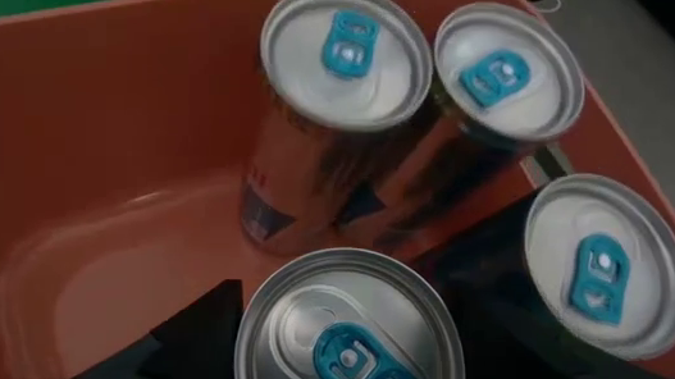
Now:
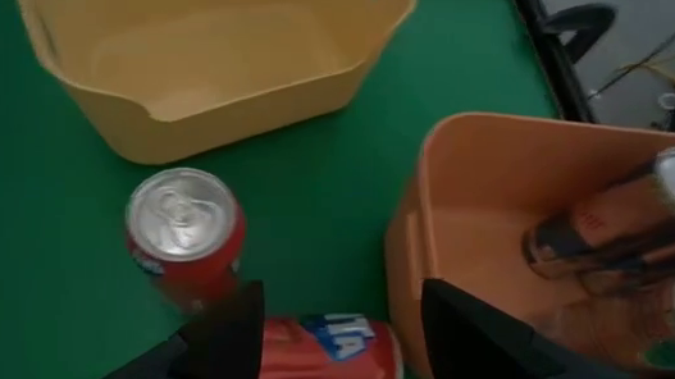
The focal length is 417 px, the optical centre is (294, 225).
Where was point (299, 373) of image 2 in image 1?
out of view
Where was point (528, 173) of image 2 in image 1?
[154, 117]
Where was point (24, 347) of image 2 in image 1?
out of view
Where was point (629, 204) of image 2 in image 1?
[275, 132]
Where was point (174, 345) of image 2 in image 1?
on the gripper
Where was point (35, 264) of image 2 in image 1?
out of view
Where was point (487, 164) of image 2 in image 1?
[55, 130]
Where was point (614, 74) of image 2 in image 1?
out of view
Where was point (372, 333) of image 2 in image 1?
out of view
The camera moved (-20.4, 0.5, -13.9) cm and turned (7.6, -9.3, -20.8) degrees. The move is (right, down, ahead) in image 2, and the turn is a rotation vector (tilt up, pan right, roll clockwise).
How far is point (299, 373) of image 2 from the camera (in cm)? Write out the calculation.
Same point in image 1: out of view, so can't triangulate
Estimated depth ≈ 25.5 cm
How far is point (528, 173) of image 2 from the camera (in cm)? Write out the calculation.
Same point in image 1: (154, 117)
Lens distortion: small
With the camera's turn undone = (154, 117) rotated by (-7.6, 9.3, 20.8) degrees = (262, 148)
Disparity in x = 262 − 528 = -266 px
Pixels from centre = 262 − 294 = -32 px
Depth = (focal length × move right − pixels from centre × move ahead) ÷ disparity = (417 × (-20.4) − (-32) × (-13.9)) ÷ (-266) = (-8506.8 − 444.8) ÷ (-266) = -8951.6 ÷ (-266) = 33.7 cm
